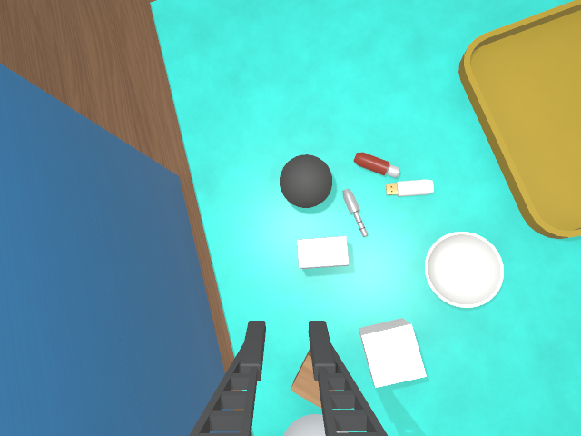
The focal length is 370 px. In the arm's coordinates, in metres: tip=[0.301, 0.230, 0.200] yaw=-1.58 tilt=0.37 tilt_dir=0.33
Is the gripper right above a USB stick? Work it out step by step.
USB stick: pixel (410, 188)
Where the gripper would land: (314, 295)
Gap right in the picture ≈ 0.109 m
Gap up in the picture ≈ 0.119 m
Picture right, in the arm's axes = (cos(yaw), sin(yaw)) = (cos(-1.58), sin(-1.58)) = (-0.009, -1.000)
Picture up, in the arm's axes = (-sin(yaw), cos(yaw)) = (1.000, -0.009)
Move = gap right * picture right + gap up * picture up = 0.109 * (-0.009, -1.000) + 0.119 * (1.000, -0.009) = (0.118, -0.110) m
Target = tip + move = (0.301, 0.230) + (0.118, -0.110) = (0.419, 0.120) m
Distance to move = sqrt(0.118^2 + (-0.110)^2) = 0.161 m
Lined up (within 0.02 m)? 0.161 >= 0.02, so no
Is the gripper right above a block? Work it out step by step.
Block: pixel (322, 252)
Where the gripper would land: (314, 295)
Gap right in the picture ≈ 0.012 m
Gap up in the picture ≈ 0.046 m
Picture right, in the arm's axes = (cos(yaw), sin(yaw)) = (cos(-1.58), sin(-1.58)) = (-0.009, -1.000)
Picture up, in the arm's axes = (-sin(yaw), cos(yaw)) = (1.000, -0.009)
Move = gap right * picture right + gap up * picture up = 0.012 * (-0.009, -1.000) + 0.046 * (1.000, -0.009) = (0.046, -0.012) m
Target = tip + move = (0.301, 0.230) + (0.046, -0.012) = (0.347, 0.218) m
Distance to move = sqrt(0.046^2 + (-0.012)^2) = 0.048 m
Lined up (within 0.02 m)? 0.048 >= 0.02, so no
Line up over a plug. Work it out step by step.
Plug: pixel (354, 209)
Where the gripper would land: (314, 295)
Gap right in the picture ≈ 0.046 m
Gap up in the picture ≈ 0.095 m
Picture right, in the arm's axes = (cos(yaw), sin(yaw)) = (cos(-1.58), sin(-1.58)) = (-0.009, -1.000)
Picture up, in the arm's axes = (-sin(yaw), cos(yaw)) = (1.000, -0.009)
Move = gap right * picture right + gap up * picture up = 0.046 * (-0.009, -1.000) + 0.095 * (1.000, -0.009) = (0.095, -0.047) m
Target = tip + move = (0.301, 0.230) + (0.095, -0.047) = (0.396, 0.183) m
Distance to move = sqrt(0.095^2 + (-0.047)^2) = 0.106 m
Lined up before moving (within 0.02 m)? 0.106 >= 0.02, so no
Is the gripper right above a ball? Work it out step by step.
Ball: pixel (306, 181)
Where the gripper would land: (314, 295)
Gap right in the picture ≈ -0.004 m
Gap up in the picture ≈ 0.118 m
Picture right, in the arm's axes = (cos(yaw), sin(yaw)) = (cos(-1.58), sin(-1.58)) = (-0.009, -1.000)
Picture up, in the arm's axes = (-sin(yaw), cos(yaw)) = (1.000, -0.009)
Move = gap right * picture right + gap up * picture up = -0.004 * (-0.009, -1.000) + 0.118 * (1.000, -0.009) = (0.118, 0.003) m
Target = tip + move = (0.301, 0.230) + (0.118, 0.003) = (0.419, 0.233) m
Distance to move = sqrt(0.118^2 + 0.003^2) = 0.118 m
Lined up (within 0.02 m)? 0.118 >= 0.02, so no
